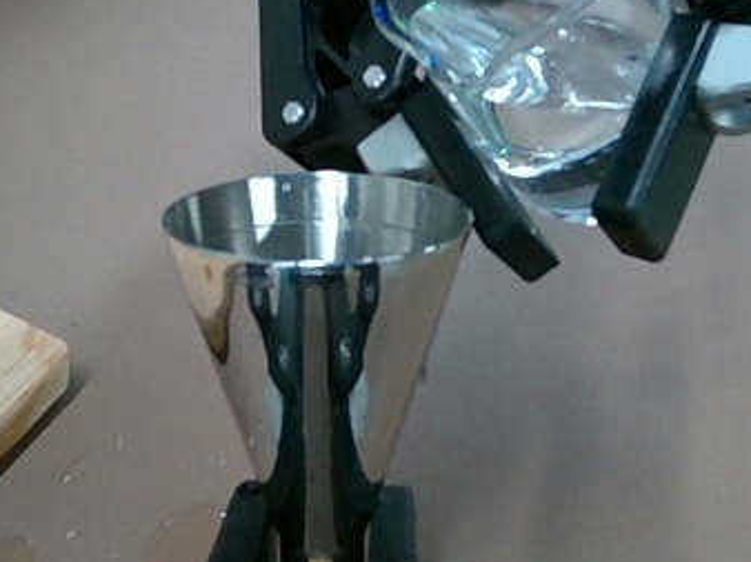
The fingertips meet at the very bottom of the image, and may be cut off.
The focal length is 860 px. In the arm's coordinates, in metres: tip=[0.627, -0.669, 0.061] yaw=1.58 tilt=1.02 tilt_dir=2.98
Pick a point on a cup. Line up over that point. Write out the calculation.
Cup: at (532, 25)
Where the gripper would land: (322, 537)
Offset right in the picture ≈ 0.024 m
Offset up in the picture ≈ 0.069 m
Picture right, in the arm's axes = (cos(yaw), sin(yaw)) = (cos(1.58), sin(1.58)) = (-0.009, 1.000)
Picture up, in the arm's axes = (-sin(yaw), cos(yaw)) = (-1.000, -0.009)
Move = offset right × picture right + offset up × picture up = 0.024 × (-0.009, 1.000) + 0.069 × (-1.000, -0.009) = (-0.069, 0.023) m
Target = tip + move = (0.627, -0.669) + (-0.069, 0.023) = (0.558, -0.646) m
Distance to move = √((-0.069)² + 0.023²) = 0.073 m
Lined up before moving (within 0.02 m)? 0.073 ≥ 0.02, so no
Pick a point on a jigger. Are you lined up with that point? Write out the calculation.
Jigger: at (316, 281)
Where the gripper would land: (322, 537)
Offset right in the picture ≈ -0.015 m
Offset up in the picture ≈ -0.003 m
Picture right, in the arm's axes = (cos(yaw), sin(yaw)) = (cos(1.58), sin(1.58)) = (-0.009, 1.000)
Picture up, in the arm's axes = (-sin(yaw), cos(yaw)) = (-1.000, -0.009)
Move = offset right × picture right + offset up × picture up = -0.015 × (-0.009, 1.000) + (-0.003) × (-1.000, -0.009) = (0.003, -0.015) m
Target = tip + move = (0.627, -0.669) + (0.003, -0.015) = (0.630, -0.684) m
Distance to move = √(0.003² + (-0.015)²) = 0.015 m
Lined up (within 0.02 m)? 0.015 < 0.02, so yes
